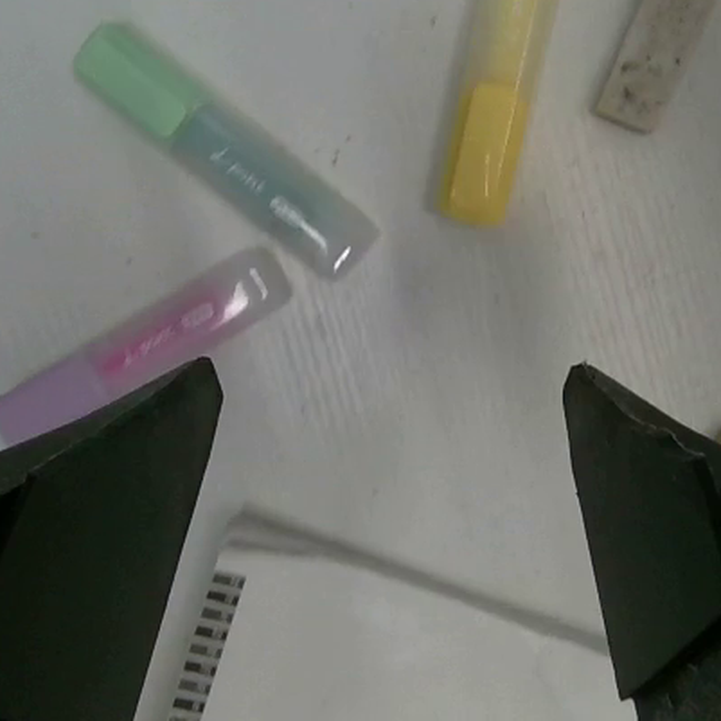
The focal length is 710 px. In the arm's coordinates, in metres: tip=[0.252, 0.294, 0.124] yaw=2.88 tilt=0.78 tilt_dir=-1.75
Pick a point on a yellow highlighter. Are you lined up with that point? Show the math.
Yellow highlighter: at (502, 49)
Spot straight below the gripper: (426, 314)
Error right in the picture: about 0.025 m
Error up in the picture: about 0.087 m
Picture right, in the arm's axes = (cos(yaw), sin(yaw)) = (cos(2.88), sin(2.88)) = (-0.966, 0.259)
Picture up, in the arm's axes = (-sin(yaw), cos(yaw)) = (-0.259, -0.966)
Move = error right * picture right + error up * picture up = 0.025 * (-0.966, 0.259) + 0.087 * (-0.259, -0.966) = (-0.047, -0.078) m
Goal = tip + move = (0.252, 0.294) + (-0.047, -0.078) = (0.205, 0.216) m
Length of the move = sqrt((-0.047)^2 + (-0.078)^2) = 0.091 m
Lined up (within 0.02 m)? 0.091 >= 0.02, so no
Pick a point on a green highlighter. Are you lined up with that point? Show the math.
Green highlighter: at (231, 155)
Spot straight below the gripper: (426, 314)
Error right in the picture: about -0.064 m
Error up in the picture: about 0.055 m
Picture right, in the arm's axes = (cos(yaw), sin(yaw)) = (cos(2.88), sin(2.88)) = (-0.966, 0.259)
Picture up, in the arm's axes = (-sin(yaw), cos(yaw)) = (-0.259, -0.966)
Move = error right * picture right + error up * picture up = -0.064 * (-0.966, 0.259) + 0.055 * (-0.259, -0.966) = (0.048, -0.070) m
Goal = tip + move = (0.252, 0.294) + (0.048, -0.070) = (0.300, 0.224) m
Length of the move = sqrt(0.048^2 + (-0.070)^2) = 0.085 m
Lined up (within 0.02 m)? 0.085 >= 0.02, so no
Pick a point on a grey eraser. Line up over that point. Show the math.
Grey eraser: at (658, 17)
Spot straight below the gripper: (426, 314)
Error right in the picture: about 0.073 m
Error up in the picture: about 0.097 m
Picture right, in the arm's axes = (cos(yaw), sin(yaw)) = (cos(2.88), sin(2.88)) = (-0.966, 0.259)
Picture up, in the arm's axes = (-sin(yaw), cos(yaw)) = (-0.259, -0.966)
Move = error right * picture right + error up * picture up = 0.073 * (-0.966, 0.259) + 0.097 * (-0.259, -0.966) = (-0.096, -0.075) m
Goal = tip + move = (0.252, 0.294) + (-0.096, -0.075) = (0.156, 0.219) m
Length of the move = sqrt((-0.096)^2 + (-0.075)^2) = 0.122 m
Lined up already (within 0.02 m)? 0.122 >= 0.02, so no
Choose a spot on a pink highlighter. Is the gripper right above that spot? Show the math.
Pink highlighter: at (141, 353)
Spot straight below the gripper: (426, 314)
Error right in the picture: about -0.100 m
Error up in the picture: about -0.014 m
Picture right, in the arm's axes = (cos(yaw), sin(yaw)) = (cos(2.88), sin(2.88)) = (-0.966, 0.259)
Picture up, in the arm's axes = (-sin(yaw), cos(yaw)) = (-0.259, -0.966)
Move = error right * picture right + error up * picture up = -0.100 * (-0.966, 0.259) + (-0.014) * (-0.259, -0.966) = (0.100, -0.012) m
Goal = tip + move = (0.252, 0.294) + (0.100, -0.012) = (0.352, 0.282) m
Length of the move = sqrt(0.100^2 + (-0.012)^2) = 0.101 m
Lined up (within 0.02 m)? 0.101 >= 0.02, so no
